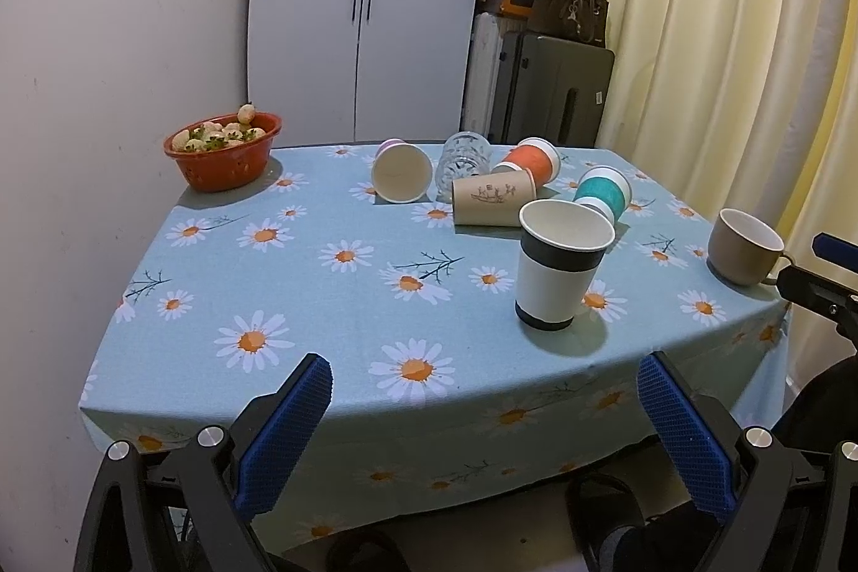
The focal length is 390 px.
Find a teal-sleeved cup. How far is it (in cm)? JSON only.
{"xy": [604, 189], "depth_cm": 43.8}
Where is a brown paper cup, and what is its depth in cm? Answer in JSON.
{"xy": [493, 200], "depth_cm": 41.2}
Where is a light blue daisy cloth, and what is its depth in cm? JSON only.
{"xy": [455, 402], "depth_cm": 25.1}
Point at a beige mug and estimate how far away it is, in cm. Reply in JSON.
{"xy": [745, 248], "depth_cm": 38.0}
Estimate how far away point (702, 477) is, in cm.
6.5
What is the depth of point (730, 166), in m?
0.945
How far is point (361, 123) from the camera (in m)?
1.639
